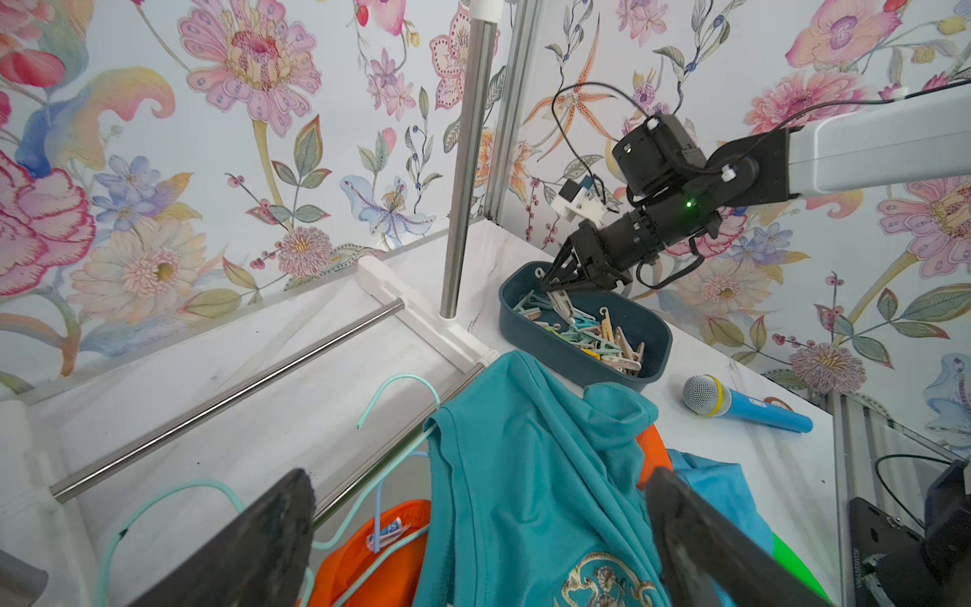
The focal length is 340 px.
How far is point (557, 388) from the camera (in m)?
0.31
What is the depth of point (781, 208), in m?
0.53
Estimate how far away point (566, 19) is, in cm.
62.9
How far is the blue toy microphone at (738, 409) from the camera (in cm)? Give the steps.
Physical size ≈ 15.0 cm
Edges: (684, 386), (783, 428)
Size in pixels = √((783 − 684)² + (428 − 386)²) = 108 px
Depth = focal length × physical size / size in pixels = 340 × 15.0 / 108 = 47.2 cm
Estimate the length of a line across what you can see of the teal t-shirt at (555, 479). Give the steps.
Physical size ≈ 15.1 cm
Edges: (432, 479), (637, 479)
Size in pixels = 637 − 432 = 205 px
